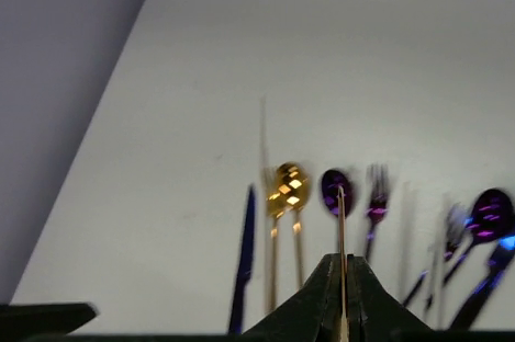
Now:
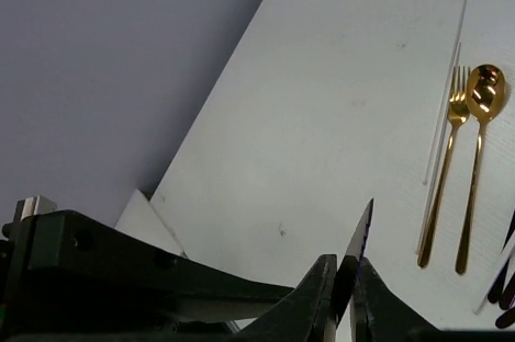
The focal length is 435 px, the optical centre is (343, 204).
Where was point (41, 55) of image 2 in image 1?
out of view
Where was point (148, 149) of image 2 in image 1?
out of view
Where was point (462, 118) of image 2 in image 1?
[280, 212]
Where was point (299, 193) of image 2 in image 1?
[147, 313]
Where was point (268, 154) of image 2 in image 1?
[110, 281]
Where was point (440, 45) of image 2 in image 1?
[250, 152]
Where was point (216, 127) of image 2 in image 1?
[52, 266]
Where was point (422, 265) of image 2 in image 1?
out of view
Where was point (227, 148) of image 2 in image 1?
[67, 285]
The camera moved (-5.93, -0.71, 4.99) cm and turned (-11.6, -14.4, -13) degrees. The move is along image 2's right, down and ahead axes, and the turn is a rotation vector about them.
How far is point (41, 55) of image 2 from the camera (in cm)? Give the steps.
Match in image 1: out of view, so can't triangulate
Depth ≈ 55.5 cm
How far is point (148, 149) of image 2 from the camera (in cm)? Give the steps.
Match in image 1: out of view, so can't triangulate
Depth ≈ 72.7 cm
